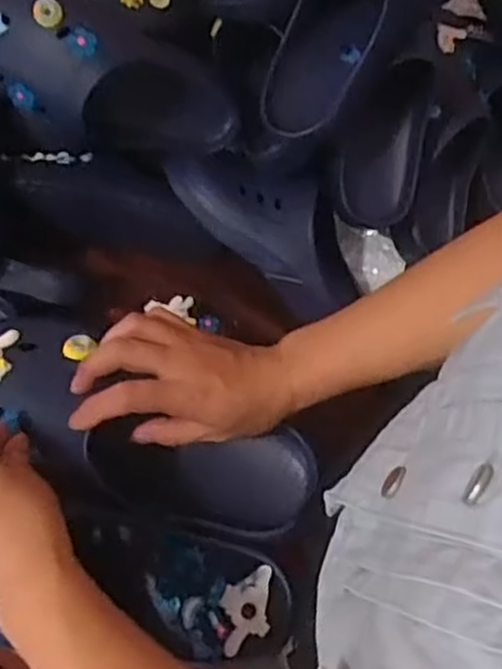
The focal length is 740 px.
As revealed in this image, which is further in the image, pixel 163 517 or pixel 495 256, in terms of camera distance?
pixel 163 517

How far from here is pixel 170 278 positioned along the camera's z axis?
88.8 cm

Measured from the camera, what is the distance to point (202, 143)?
77.2 cm

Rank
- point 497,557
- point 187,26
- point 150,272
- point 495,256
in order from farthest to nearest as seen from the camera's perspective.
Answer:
point 150,272 → point 187,26 → point 495,256 → point 497,557

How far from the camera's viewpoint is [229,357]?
1.700ft

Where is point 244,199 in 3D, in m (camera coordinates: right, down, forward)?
(-0.007, -0.144, 0.791)

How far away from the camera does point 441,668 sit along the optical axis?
0.695ft

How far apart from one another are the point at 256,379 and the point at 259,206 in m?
0.32

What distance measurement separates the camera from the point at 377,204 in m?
0.78

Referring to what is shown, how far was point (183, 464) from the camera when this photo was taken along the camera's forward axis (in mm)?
548

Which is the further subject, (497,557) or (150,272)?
(150,272)

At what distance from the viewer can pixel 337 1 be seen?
2.240ft

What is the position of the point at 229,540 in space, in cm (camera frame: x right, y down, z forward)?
(-1.5, 14.5, 52.0)

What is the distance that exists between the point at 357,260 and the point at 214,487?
16.97 inches

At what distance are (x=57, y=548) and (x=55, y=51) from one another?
0.47m

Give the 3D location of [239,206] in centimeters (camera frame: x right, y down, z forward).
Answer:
(-1.2, -13.4, 78.1)

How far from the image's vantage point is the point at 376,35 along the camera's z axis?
0.69 meters

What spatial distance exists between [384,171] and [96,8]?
0.32 metres

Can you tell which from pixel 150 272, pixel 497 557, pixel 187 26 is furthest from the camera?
pixel 150 272

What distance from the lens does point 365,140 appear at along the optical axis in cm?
74.9

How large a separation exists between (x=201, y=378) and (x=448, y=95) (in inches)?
19.58

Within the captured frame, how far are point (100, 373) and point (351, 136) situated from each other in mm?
386
